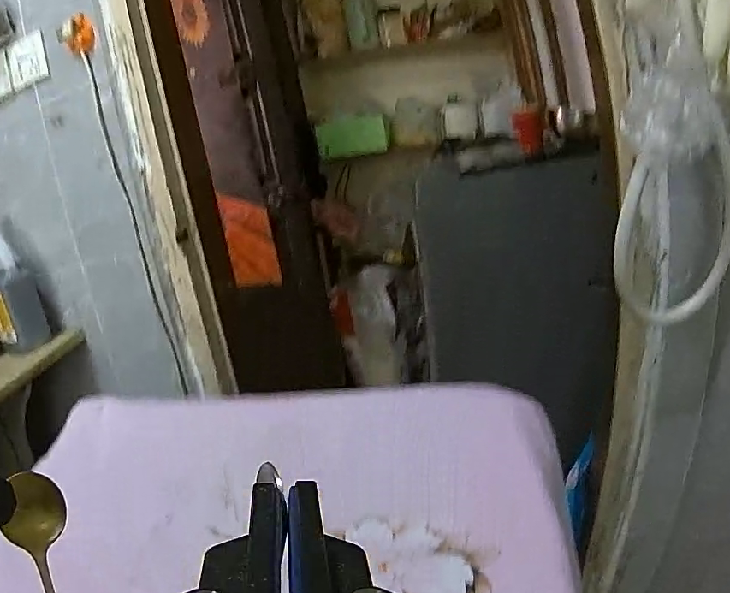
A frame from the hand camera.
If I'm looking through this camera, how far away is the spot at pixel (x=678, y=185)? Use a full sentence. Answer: Seen from the camera, the spot at pixel (x=678, y=185) lies at a depth of 61.5 centimeters.
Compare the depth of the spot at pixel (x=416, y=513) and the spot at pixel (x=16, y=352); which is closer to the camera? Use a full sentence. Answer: Between the spot at pixel (x=416, y=513) and the spot at pixel (x=16, y=352), the lens is nearest to the spot at pixel (x=416, y=513).
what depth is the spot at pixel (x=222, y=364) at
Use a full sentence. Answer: Looking through the camera, the spot at pixel (x=222, y=364) is about 89.0 centimeters away.
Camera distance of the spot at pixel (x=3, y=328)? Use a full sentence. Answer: The z-distance from the camera to the spot at pixel (x=3, y=328) is 76.9 centimeters.
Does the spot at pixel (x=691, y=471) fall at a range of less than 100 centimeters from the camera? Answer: yes
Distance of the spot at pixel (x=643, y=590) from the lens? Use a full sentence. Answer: Looking through the camera, the spot at pixel (x=643, y=590) is about 85.3 centimeters away.
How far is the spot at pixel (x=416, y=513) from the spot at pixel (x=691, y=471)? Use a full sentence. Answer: The 3D distance between the spot at pixel (x=416, y=513) and the spot at pixel (x=691, y=471) comes to 66.0 centimeters.
